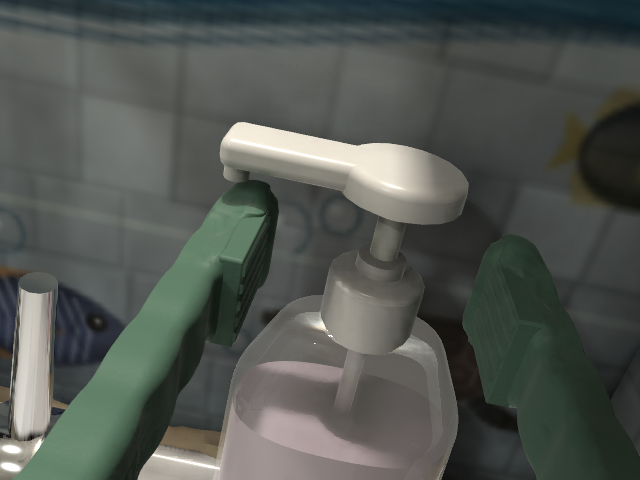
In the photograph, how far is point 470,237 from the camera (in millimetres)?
214

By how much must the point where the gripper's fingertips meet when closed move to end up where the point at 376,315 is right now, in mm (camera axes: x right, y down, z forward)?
(0, 14, -11)

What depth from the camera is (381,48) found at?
187 mm

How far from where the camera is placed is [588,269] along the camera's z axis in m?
0.21

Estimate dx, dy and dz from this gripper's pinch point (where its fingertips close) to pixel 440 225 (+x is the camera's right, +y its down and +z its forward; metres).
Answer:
(0.027, -0.011, 0.037)

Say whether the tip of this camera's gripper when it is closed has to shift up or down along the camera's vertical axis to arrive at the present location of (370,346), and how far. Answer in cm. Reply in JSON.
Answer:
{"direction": "down", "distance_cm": 2.4}

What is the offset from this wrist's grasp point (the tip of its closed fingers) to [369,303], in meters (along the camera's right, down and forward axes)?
(-0.002, 0.011, -0.013)

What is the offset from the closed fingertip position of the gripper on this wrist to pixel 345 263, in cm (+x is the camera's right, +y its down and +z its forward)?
(-0.8, 0.1, -0.2)

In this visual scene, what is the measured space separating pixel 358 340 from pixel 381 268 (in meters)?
0.02

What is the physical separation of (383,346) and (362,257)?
0.03 metres

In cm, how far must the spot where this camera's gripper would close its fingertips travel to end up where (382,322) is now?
1.9

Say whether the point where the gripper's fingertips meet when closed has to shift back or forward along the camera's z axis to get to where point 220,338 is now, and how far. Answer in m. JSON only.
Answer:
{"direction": "back", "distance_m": 0.028}

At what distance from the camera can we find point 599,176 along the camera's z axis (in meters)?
0.20

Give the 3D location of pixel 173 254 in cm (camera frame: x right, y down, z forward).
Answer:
(-5.5, 0.5, 22.9)

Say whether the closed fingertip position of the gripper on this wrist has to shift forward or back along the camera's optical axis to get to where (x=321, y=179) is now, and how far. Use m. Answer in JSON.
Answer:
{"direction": "back", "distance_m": 0.023}

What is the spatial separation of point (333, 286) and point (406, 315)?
0.02 metres

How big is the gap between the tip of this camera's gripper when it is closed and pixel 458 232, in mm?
51

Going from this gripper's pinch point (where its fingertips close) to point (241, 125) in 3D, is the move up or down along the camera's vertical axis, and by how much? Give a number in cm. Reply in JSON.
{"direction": "up", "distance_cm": 3.7}

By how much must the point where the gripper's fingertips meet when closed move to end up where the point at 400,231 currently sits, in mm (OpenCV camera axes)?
(6, -9, -12)

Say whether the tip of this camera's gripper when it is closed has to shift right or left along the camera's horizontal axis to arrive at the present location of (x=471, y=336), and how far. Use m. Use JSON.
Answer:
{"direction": "right", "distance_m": 0.027}
